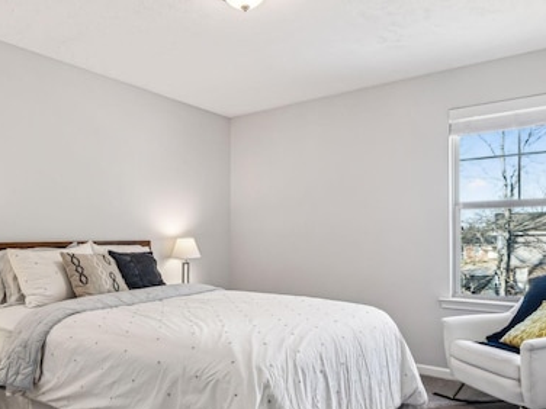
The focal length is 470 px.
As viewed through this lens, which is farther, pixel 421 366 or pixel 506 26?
pixel 421 366

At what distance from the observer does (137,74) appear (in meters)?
3.80

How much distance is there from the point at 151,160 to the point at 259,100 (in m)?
1.22

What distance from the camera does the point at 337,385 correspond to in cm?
202

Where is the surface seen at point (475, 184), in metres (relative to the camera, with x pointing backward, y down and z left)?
(-4.08, -0.14, -1.59)

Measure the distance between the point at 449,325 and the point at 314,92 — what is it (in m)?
2.31

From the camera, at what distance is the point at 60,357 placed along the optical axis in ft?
6.75

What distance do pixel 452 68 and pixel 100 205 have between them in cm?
300

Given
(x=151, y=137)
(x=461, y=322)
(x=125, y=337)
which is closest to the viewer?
(x=125, y=337)

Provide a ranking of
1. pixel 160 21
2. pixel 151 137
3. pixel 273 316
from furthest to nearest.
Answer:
pixel 151 137 → pixel 160 21 → pixel 273 316

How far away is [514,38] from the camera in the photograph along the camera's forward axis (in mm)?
3540

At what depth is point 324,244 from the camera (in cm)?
458

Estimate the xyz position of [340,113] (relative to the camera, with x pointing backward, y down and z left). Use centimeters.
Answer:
(-455, -82, -59)

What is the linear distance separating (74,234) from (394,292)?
272 centimetres

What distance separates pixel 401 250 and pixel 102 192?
8.41ft

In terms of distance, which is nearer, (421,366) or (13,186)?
(13,186)

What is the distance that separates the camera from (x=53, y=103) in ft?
10.9

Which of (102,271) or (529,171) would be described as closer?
(102,271)

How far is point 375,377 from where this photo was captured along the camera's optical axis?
235cm

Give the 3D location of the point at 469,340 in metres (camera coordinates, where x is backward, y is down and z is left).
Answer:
(-3.43, 0.95, -1.34)

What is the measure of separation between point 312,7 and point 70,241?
7.57 feet

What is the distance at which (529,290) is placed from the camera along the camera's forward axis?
3525 mm

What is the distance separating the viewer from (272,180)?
193 inches
